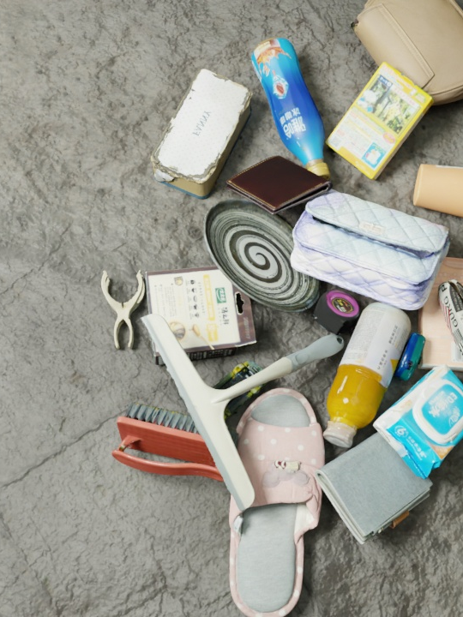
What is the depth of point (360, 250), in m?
0.99
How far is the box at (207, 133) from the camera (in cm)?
108.3
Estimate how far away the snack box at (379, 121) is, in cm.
110.4
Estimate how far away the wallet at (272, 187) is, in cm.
105.0
